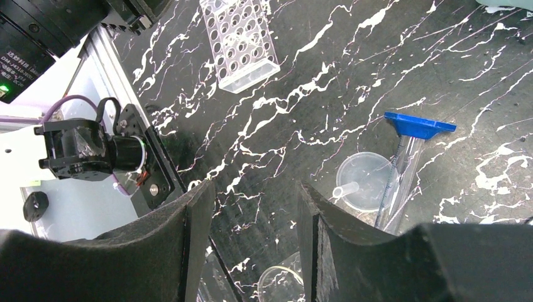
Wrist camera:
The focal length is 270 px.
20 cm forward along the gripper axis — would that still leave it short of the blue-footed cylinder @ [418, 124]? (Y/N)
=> N.
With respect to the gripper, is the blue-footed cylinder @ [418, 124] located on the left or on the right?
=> right
